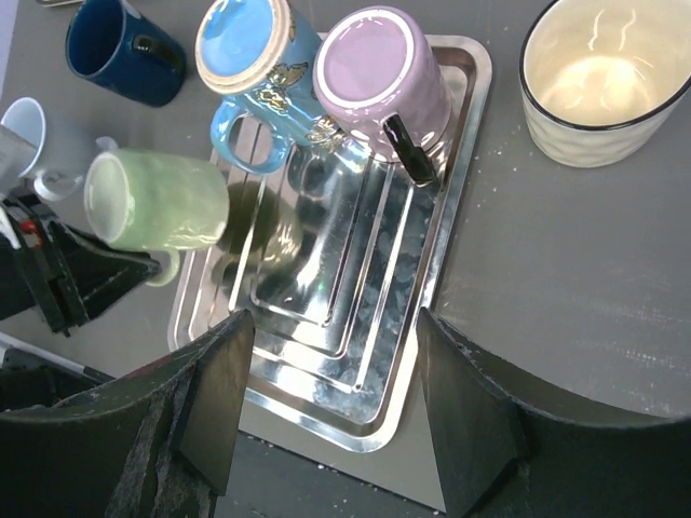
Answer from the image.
Q1. If only the gripper can be moved, which way, left or right, should it go in the camera image to line up with the dark blue mug seen at x=143, y=51?
A1. left

Q2. If the true camera distance of the dark blue mug seen at x=143, y=51 were mistakenly recorded as the distance of the pale blue cup seen at x=257, y=48, would the recorded value for the pale blue cup seen at x=257, y=48 be too low or too high?
A2. too high

Q3. To drag the dark blue mug seen at x=143, y=51 toward the middle of the image, which side of it do you hold, left or right?
A3. right

Q4. Which way, rightward or leftward in the camera's view, must the pale green mug seen at x=149, y=202 be slid to knock into the handle seen at x=414, y=157?
A4. rightward

Q5. Two claims: the handle seen at x=414, y=157 is to the left of the pale blue cup seen at x=257, y=48, or the handle seen at x=414, y=157 is to the right of the pale blue cup seen at x=257, y=48, from the camera's view. Which direction appears in the true claim: right or left?
A5. right

Q6. Name the side of the pale blue cup seen at x=257, y=48 where the pale green mug seen at x=149, y=202 is, left or right.
A6. left

